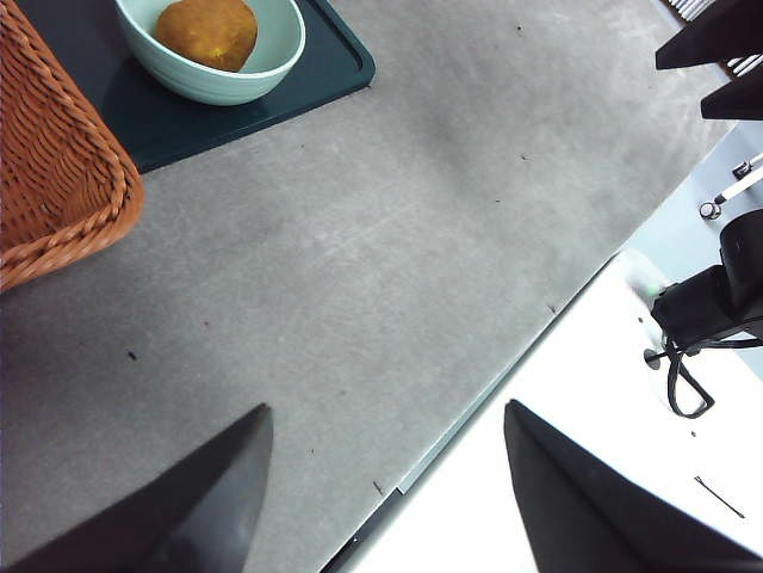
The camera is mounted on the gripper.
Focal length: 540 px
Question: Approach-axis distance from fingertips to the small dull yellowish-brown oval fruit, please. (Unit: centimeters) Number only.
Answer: 28.3

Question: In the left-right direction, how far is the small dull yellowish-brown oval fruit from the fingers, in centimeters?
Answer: 11.6 to the left

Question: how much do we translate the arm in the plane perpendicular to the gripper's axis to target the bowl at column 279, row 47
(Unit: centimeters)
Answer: 8.1 to the left, then 9.6 up

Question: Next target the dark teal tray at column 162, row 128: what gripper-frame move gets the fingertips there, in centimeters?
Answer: 15.2 to the left, then 4.3 up, then 26.9 forward

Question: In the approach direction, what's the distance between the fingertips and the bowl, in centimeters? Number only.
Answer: 32.1

